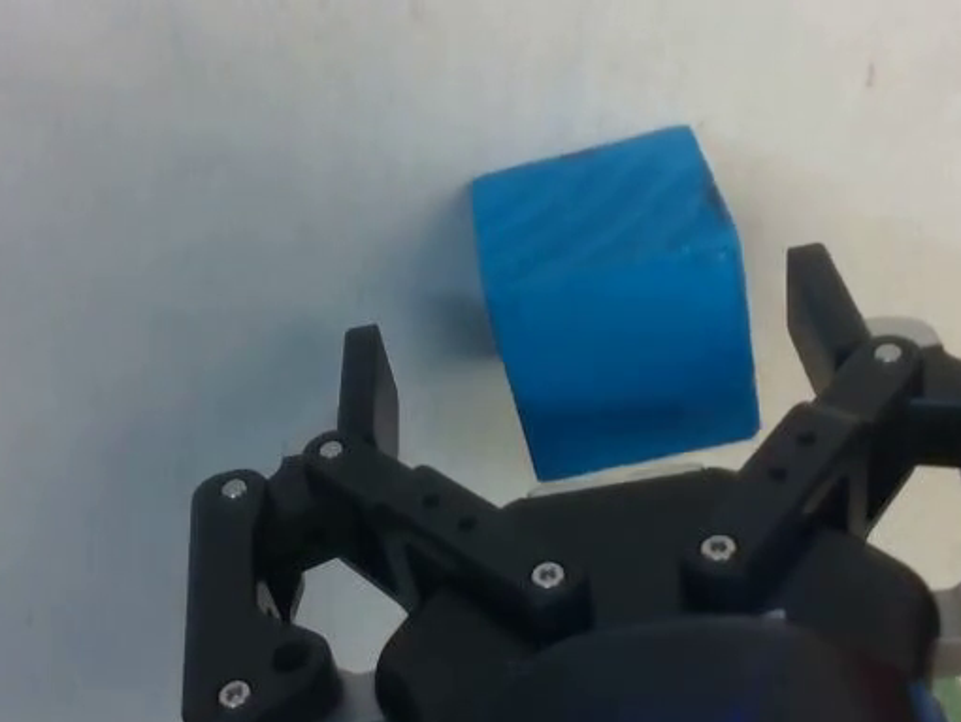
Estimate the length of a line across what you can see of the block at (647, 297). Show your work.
Actual span ≈ 4.7 cm
Edge pixels: (496, 335), (743, 274)
Span in the image = √((743 - 496)² + (335 - 274)²) = 254 px
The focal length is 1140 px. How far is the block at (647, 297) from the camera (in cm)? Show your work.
Distance = focal length × actual span / span in the image = 1140 × 4.7 / 254 = 21.1 cm
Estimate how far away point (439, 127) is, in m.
0.250
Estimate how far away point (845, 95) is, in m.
0.247
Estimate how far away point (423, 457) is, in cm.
31.0
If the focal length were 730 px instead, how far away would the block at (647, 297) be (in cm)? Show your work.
Distance = focal length × actual span / span in the image = 730 × 4.7 / 254 = 13.5 cm
